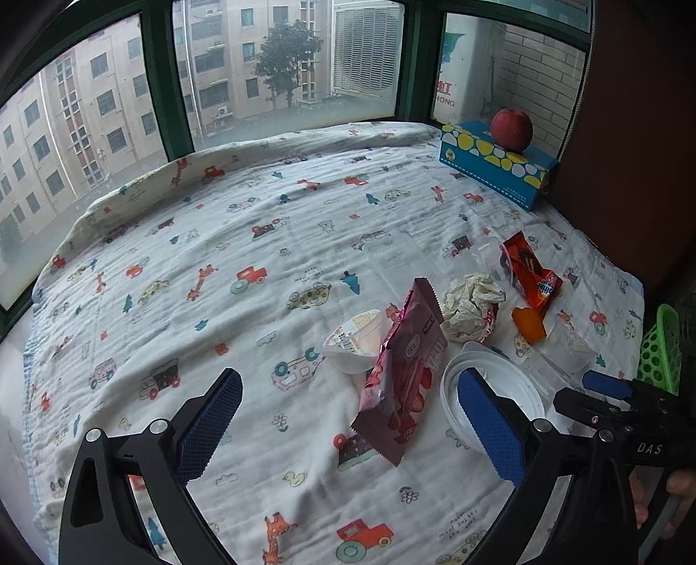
d_depth(the spot at <165, 347>, the spot at <213, 493>) = 7.2 centimetres
camera distance difference the spot at <298, 201> vs the spot at <289, 236> = 5.1 centimetres
farther one between the spot at <420, 363> and the spot at <382, 445> = The spot at <420, 363>
